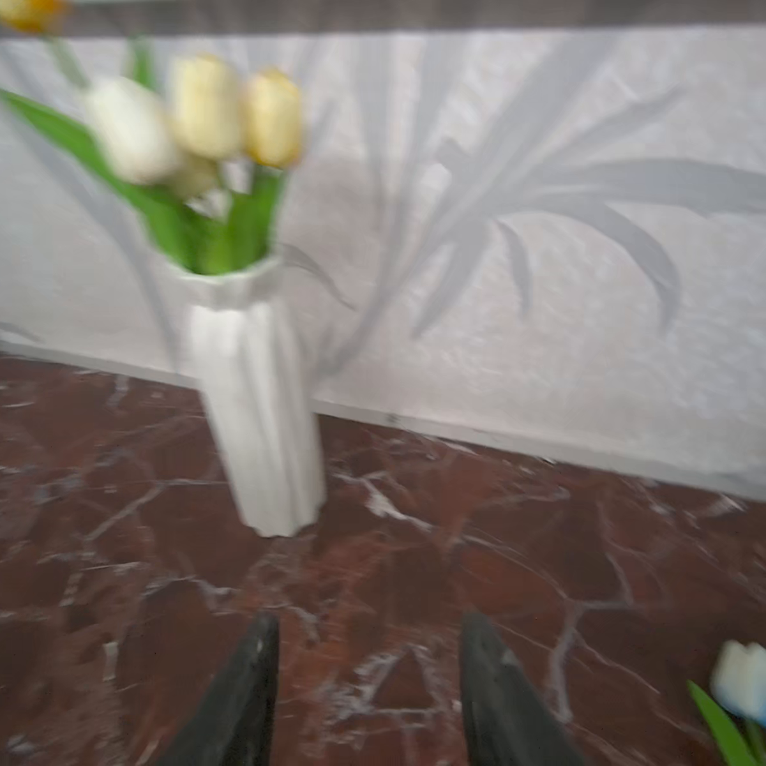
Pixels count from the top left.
1. To centre the vase in a zoomed-in view, which direction should the view window pan, right or left?
left
2. If paint floods the photo upward from the bottom, does the flower at pixel <747, 682> stay clear of it longer than the vase?
no
3. To stop the vase from being pushed sideways into the flower at pixel <747, 682>, which side of the vase should a stopper go on, right or left, as the camera sees it?
right
4. If this photo were flipped top-to-bottom, on which side would the flower at pixel <747, 682> appear, left or right?
right
